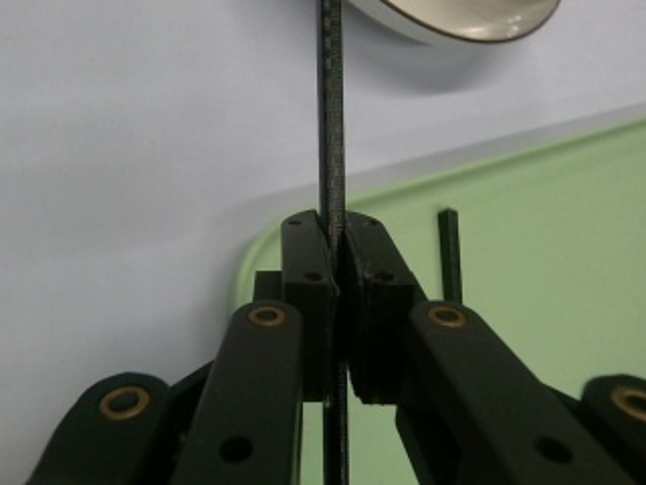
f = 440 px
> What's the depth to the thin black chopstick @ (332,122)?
Approximately 98 mm.
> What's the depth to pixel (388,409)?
Approximately 164 mm.
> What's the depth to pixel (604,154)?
Approximately 267 mm.
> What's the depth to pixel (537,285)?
Approximately 218 mm.
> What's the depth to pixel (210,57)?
Approximately 160 mm.
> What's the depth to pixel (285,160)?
Approximately 168 mm.
